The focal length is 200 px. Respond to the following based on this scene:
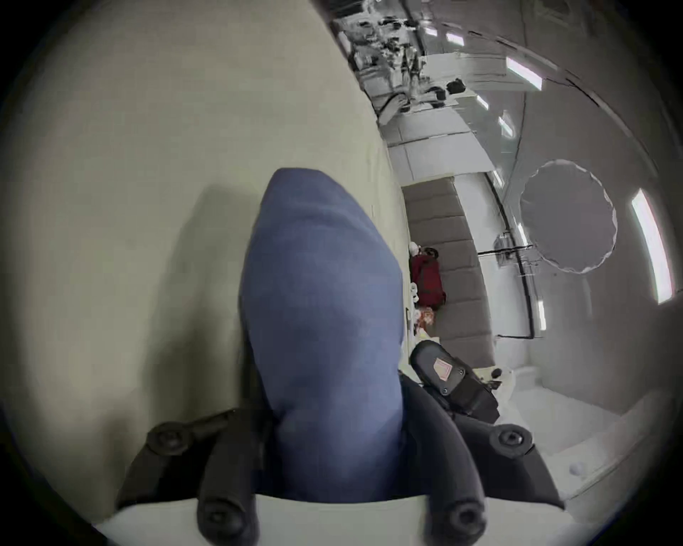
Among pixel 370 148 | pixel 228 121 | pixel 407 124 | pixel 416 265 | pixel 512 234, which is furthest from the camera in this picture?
pixel 512 234

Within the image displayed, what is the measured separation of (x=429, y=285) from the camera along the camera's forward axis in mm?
815

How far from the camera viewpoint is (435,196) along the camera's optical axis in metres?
1.10

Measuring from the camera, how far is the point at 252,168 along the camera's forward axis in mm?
100

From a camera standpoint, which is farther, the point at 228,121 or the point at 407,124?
the point at 407,124

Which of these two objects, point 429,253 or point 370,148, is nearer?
point 370,148

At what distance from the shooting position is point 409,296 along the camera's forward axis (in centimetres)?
68.8

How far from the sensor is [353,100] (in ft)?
1.35

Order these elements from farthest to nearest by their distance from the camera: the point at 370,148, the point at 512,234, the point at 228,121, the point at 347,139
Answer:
the point at 512,234 > the point at 370,148 > the point at 347,139 > the point at 228,121

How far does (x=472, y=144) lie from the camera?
7.487 ft

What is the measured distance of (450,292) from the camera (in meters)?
0.88

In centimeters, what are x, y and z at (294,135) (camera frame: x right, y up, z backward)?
(-4.0, 11.7, -14.3)

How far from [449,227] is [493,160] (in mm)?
9171

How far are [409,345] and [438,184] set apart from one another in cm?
105.1

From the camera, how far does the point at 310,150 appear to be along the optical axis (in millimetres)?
165

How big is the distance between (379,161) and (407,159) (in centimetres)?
271.8

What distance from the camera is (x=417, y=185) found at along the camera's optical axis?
3.881 feet

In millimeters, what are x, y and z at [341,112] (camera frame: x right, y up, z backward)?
(0, 286, -284)

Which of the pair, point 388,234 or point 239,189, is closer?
point 239,189

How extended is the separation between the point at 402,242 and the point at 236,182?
0.67 metres

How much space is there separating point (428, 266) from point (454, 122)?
11.552 feet

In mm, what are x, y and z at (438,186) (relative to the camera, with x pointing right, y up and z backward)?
(612, 555, -1117)

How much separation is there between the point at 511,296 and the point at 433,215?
23.270 feet
